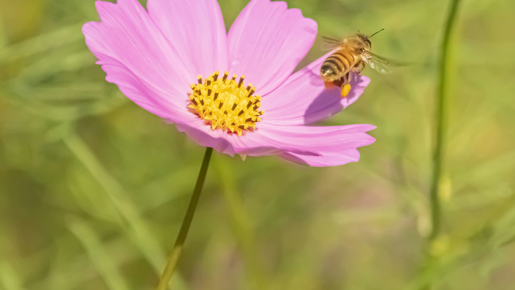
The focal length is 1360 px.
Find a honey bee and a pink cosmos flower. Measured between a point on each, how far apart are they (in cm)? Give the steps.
Honey bee: at (350, 61), depth: about 27.5 cm
Pink cosmos flower: at (226, 74), depth: about 26.4 cm
Difference in the image plane: about 2.4 cm
Depth difference = 27.5 - 26.4 = 1.1 cm
Distance = sqrt(difference in the image plane^2 + depth difference^2) = sqrt(2.4^2 + 1.1^2) = 2.6 cm
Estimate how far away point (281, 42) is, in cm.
26.4
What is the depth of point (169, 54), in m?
0.257
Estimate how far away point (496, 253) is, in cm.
27.8
